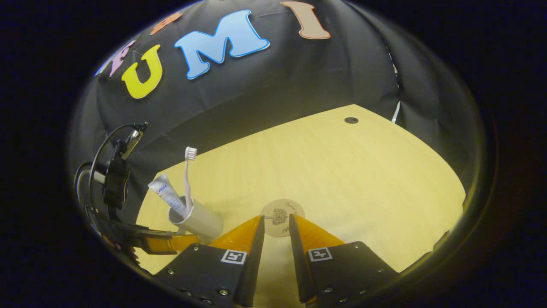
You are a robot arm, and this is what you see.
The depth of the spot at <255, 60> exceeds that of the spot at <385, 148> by 0.09 metres.
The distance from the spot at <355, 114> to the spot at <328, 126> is 0.16 metres.
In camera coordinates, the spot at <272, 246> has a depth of 0.20 metres.
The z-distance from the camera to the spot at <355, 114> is 0.47 metres.
